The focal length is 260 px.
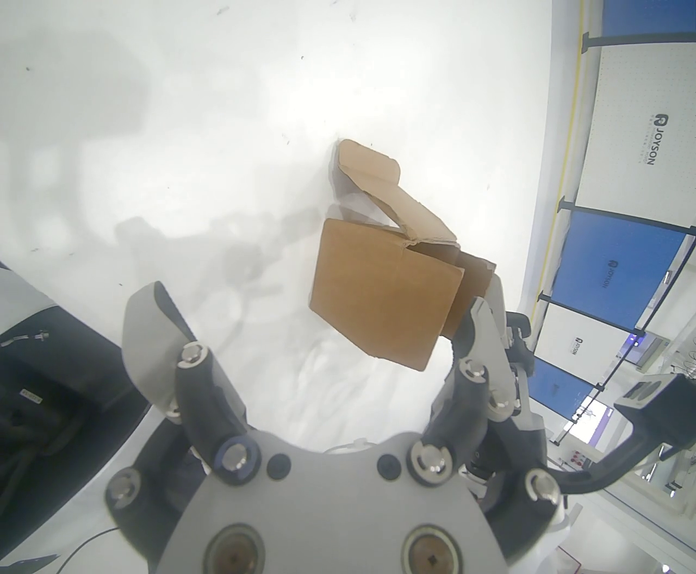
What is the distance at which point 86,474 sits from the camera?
0.451 metres

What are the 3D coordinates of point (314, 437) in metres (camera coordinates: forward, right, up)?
(0.328, -0.030, -0.192)

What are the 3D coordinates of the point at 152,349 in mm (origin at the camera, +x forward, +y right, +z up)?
(83, -60, -20)

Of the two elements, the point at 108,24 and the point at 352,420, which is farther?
the point at 352,420

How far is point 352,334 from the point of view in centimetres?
19.7

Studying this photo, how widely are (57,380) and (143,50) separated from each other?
25.30 inches

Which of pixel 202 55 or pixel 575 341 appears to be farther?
pixel 575 341

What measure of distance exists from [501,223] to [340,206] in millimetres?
347

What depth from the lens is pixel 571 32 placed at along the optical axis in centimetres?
161.5

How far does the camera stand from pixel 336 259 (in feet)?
0.661

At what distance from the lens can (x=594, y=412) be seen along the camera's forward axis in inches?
175.82

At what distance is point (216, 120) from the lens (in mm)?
144

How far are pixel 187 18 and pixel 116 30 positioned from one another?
0.111 ft

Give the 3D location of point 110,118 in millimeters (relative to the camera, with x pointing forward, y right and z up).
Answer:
(116, -110, 81)

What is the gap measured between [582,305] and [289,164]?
4374 mm

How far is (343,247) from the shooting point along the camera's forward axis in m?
0.195

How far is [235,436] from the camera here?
0.068 m

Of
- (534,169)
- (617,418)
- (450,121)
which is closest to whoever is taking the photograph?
(450,121)

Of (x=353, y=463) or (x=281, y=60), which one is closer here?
(x=353, y=463)

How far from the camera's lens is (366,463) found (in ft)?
0.198

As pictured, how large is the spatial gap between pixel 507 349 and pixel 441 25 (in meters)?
0.275

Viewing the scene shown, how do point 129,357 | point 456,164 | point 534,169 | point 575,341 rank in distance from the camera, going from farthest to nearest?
point 575,341 → point 534,169 → point 456,164 → point 129,357

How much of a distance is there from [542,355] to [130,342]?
217.77 inches
